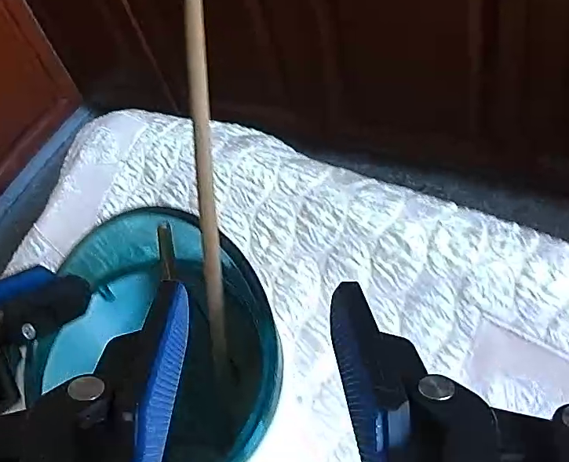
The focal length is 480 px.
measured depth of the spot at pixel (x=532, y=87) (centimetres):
68.0
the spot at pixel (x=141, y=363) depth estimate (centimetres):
9.3
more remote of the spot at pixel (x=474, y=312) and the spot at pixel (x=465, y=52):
spot at pixel (x=465, y=52)
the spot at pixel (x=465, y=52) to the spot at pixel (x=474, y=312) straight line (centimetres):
57.8
